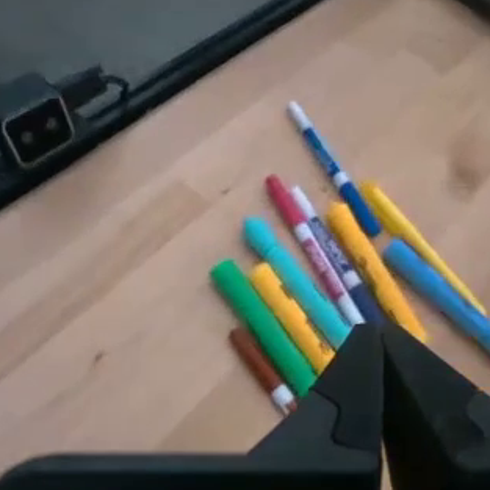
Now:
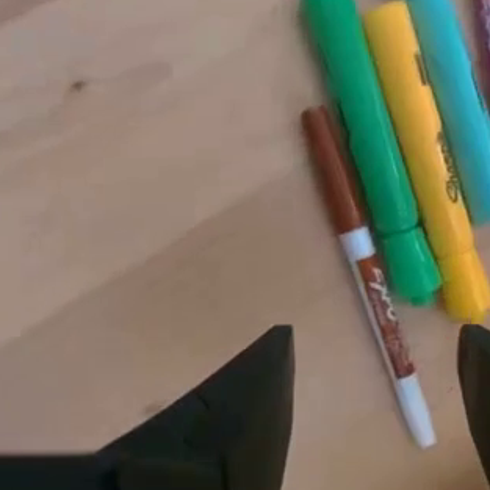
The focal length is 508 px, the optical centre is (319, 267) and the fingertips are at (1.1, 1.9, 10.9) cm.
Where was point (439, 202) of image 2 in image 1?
[318, 356]
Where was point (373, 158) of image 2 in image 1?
[276, 345]
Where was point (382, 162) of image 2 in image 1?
[282, 345]
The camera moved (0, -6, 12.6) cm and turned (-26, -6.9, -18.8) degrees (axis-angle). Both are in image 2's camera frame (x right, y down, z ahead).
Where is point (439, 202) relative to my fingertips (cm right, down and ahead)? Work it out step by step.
Same point in image 1: (318, 356)
Lens distortion: small
Without the rotation = (318, 356) rotated by (26, 6.9, 18.8) degrees = (389, 130)
Parallax in y = 130 - 202 = -72 px
Pixels from centre = 130 - 267 = -137 px
Depth = (focal length × move down - pixels from centre × move ahead) / parallax = (508 × (-6) - (-137) × 12.6) / (-72) = (-3048 - (-1726.2)) / (-72) = -1321.8 / (-72) = 18.4 cm
Right of the camera = (x - centre x) × depth / focal length = (439 - 319) × 18.4 / 508 = 4.3 cm
Down from the camera = (y - centre y) × depth / focal length = (202 - 267) × 18.4 / 508 = -2.4 cm
From the fingertips = (right, down, depth) - fingertips = (4.3, -2.4, 18.4) - (1.1, 1.9, 10.9) = (3.2, -4.3, 7.5) cm
Between the fingers? no
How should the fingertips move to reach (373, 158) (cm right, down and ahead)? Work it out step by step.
Same point in image 1: (276, 345)
Lens distortion: small
Without the rotation = (276, 345) rotated by (26, 6.9, 18.8) degrees = (352, 105)
Parallax in y = 105 - 158 = -53 px
Pixels from centre = 105 - 267 = -162 px
Depth = (focal length × move down - pixels from centre × move ahead) / parallax = (508 × (-6) - (-162) × 12.6) / (-53) = (-3048 - (-2041.2)) / (-53) = -1006.8 / (-53) = 19.0 cm
Right of the camera = (x - centre x) × depth / focal length = (373 - 319) × 19.0 / 508 = 2.0 cm
Down from the camera = (y - centre y) × depth / focal length = (158 - 267) × 19.0 / 508 = -4.1 cm
From the fingertips = (right, down, depth) - fingertips = (2.0, -4.1, 19.0) - (1.1, 1.9, 10.9) = (0.9, -6.0, 8.1) cm
Between the fingers? no
